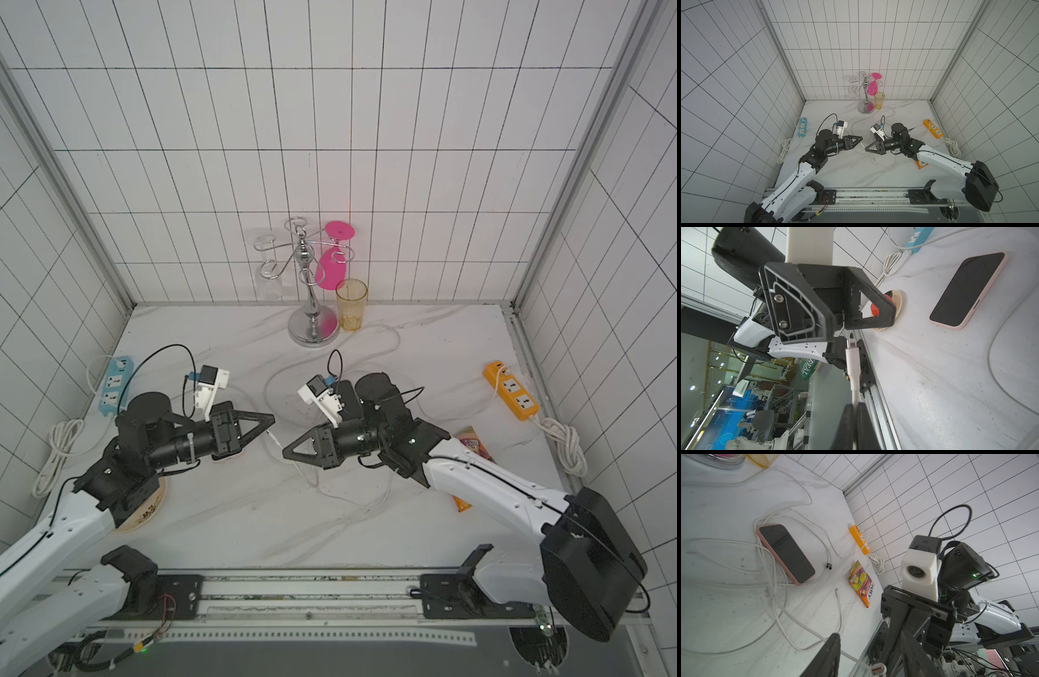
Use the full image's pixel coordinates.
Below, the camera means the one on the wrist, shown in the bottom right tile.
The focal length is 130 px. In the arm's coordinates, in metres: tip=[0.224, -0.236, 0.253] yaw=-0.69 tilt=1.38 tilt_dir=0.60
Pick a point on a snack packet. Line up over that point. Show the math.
Snack packet: at (862, 585)
Where the gripper would land: (738, 665)
Gap right in the image ≈ 0.263 m
Gap up in the image ≈ 0.275 m
Image right, in the arm's axes = (cos(yaw), sin(yaw)) = (cos(-0.69), sin(-0.69)) = (0.771, -0.637)
Image up, in the arm's axes = (-sin(yaw), cos(yaw)) = (0.637, 0.771)
Move = gap right × image right + gap up × image up = 0.263 × (0.771, -0.637) + 0.275 × (0.637, 0.771) = (0.378, 0.044) m
New position = tip + move = (0.224, -0.236) + (0.378, 0.044) = (0.602, -0.192) m
Length of the move = √(0.378² + 0.044²) = 0.381 m
Lined up before the move (within 0.02 m)? 0.381 ≥ 0.02, so no
